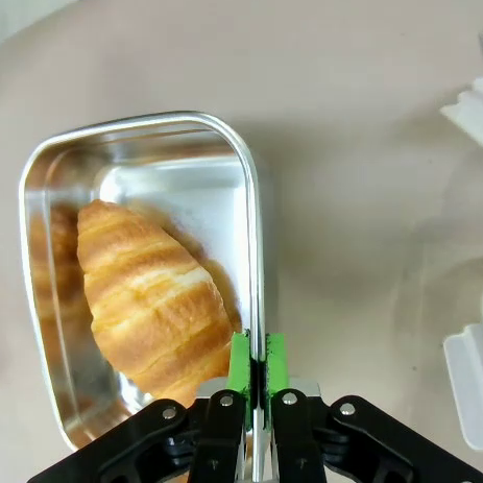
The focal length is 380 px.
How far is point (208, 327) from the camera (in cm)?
18.0
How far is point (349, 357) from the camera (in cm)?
24.1
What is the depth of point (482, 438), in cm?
11.1
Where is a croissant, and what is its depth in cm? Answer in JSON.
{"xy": [163, 329], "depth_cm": 17.1}
